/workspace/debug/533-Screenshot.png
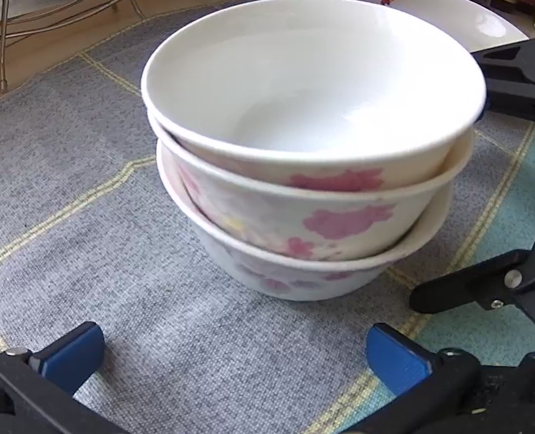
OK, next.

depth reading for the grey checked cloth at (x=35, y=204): 0.187 m
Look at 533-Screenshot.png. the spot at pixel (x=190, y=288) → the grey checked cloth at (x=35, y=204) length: 0.100 m
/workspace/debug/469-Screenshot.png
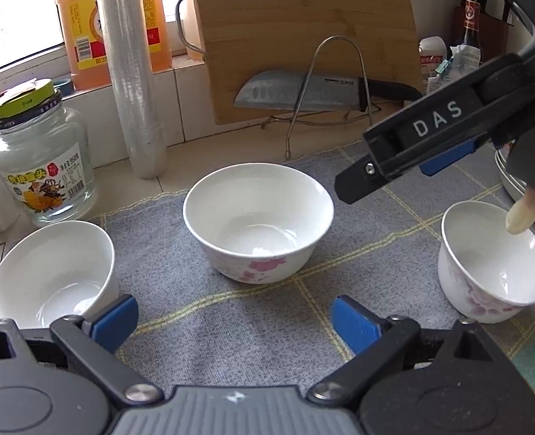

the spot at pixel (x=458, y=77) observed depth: 0.458 m
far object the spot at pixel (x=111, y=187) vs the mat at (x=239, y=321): the spot at pixel (x=111, y=187)
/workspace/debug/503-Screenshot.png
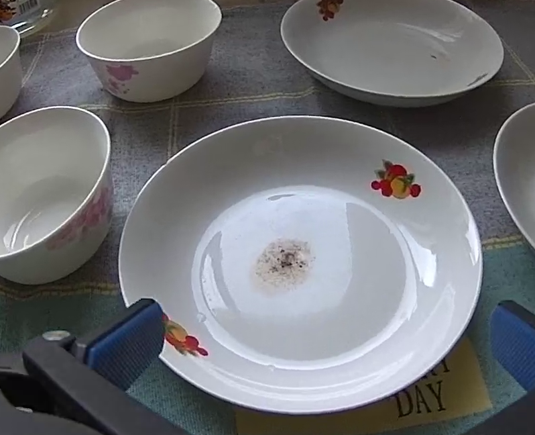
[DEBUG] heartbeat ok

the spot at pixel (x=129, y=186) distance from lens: 0.315 m
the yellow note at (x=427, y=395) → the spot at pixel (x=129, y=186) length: 0.216 m
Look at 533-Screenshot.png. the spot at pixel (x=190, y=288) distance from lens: 0.163 m
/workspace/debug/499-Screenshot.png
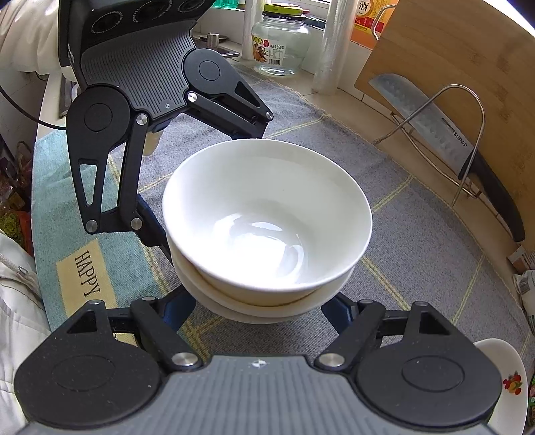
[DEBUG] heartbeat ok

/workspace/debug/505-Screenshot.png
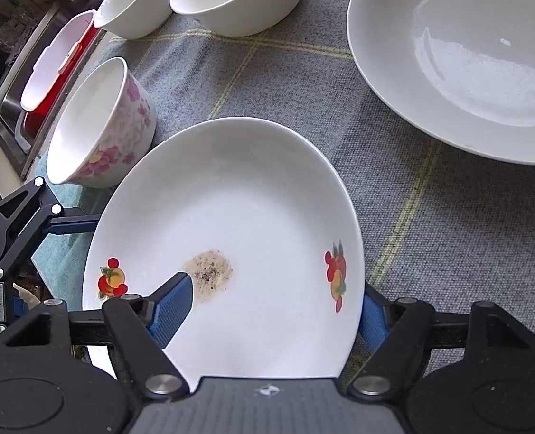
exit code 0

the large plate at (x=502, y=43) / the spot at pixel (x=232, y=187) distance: 0.176 m
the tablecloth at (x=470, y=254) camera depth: 0.140 m
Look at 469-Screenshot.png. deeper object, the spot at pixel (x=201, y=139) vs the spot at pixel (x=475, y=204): the spot at pixel (x=201, y=139)
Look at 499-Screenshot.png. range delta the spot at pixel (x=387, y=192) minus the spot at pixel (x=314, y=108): -0.074 m
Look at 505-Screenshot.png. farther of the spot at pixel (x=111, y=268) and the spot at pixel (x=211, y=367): the spot at pixel (x=111, y=268)
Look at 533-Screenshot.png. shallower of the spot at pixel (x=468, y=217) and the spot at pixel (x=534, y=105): the spot at pixel (x=534, y=105)
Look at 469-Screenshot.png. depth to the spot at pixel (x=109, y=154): 0.386 m
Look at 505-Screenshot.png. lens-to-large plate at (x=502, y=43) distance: 0.150 m
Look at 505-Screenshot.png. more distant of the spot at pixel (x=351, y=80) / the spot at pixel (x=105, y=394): the spot at pixel (x=351, y=80)
